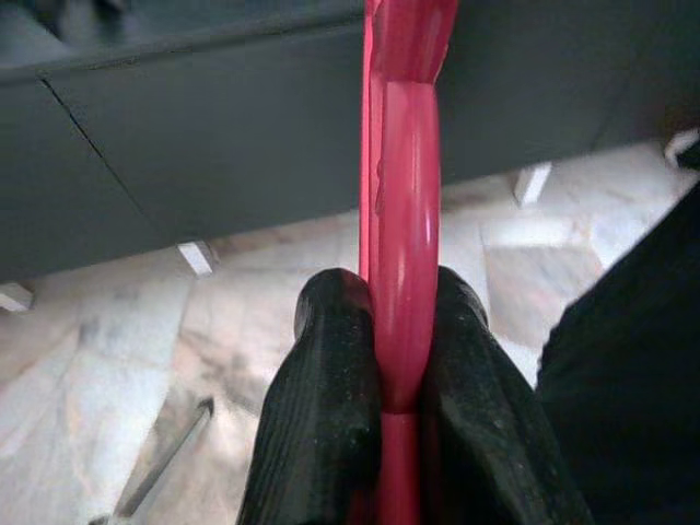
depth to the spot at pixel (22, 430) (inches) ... 32.5
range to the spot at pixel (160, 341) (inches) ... 35.5
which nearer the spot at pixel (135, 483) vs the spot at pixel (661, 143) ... spot at pixel (135, 483)
